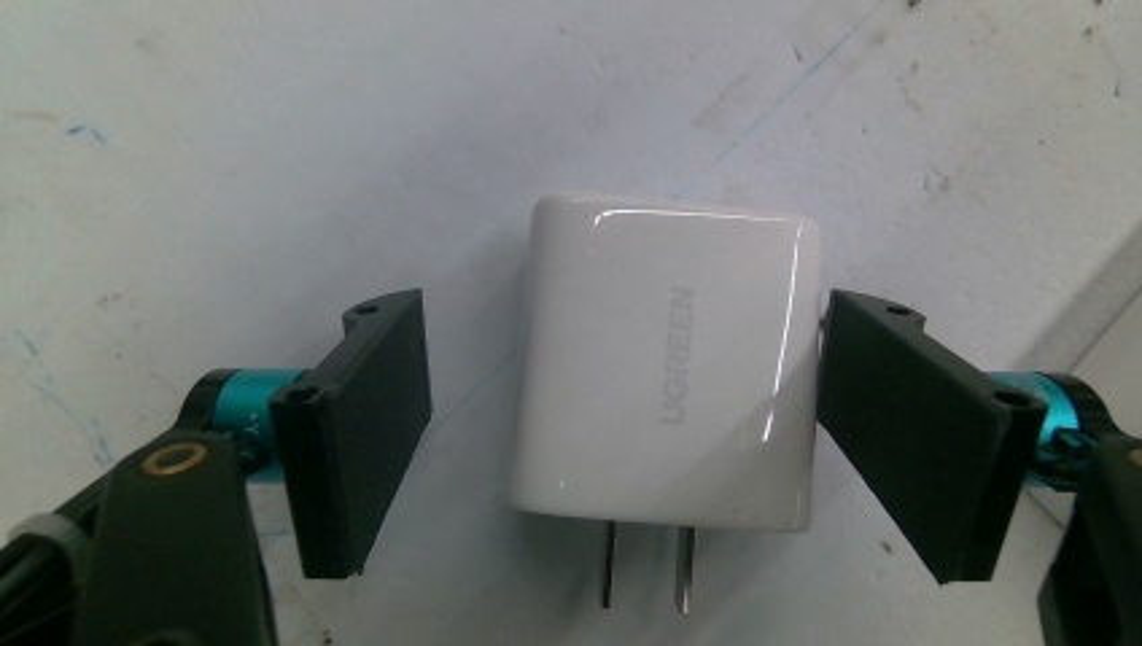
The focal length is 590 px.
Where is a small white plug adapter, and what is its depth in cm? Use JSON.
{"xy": [669, 397], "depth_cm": 8.6}
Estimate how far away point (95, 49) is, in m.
0.12
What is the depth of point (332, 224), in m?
0.11
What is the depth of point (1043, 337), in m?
0.12
